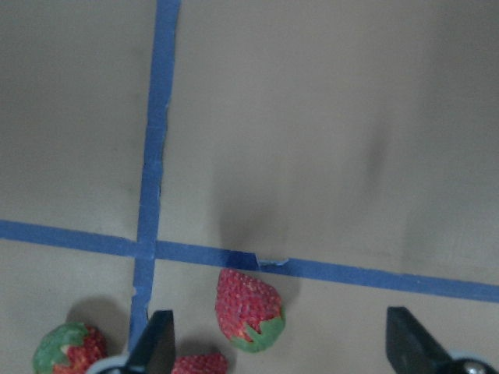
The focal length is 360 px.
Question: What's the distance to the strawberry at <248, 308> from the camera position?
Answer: 0.16m.

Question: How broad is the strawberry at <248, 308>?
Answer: 0.03m.

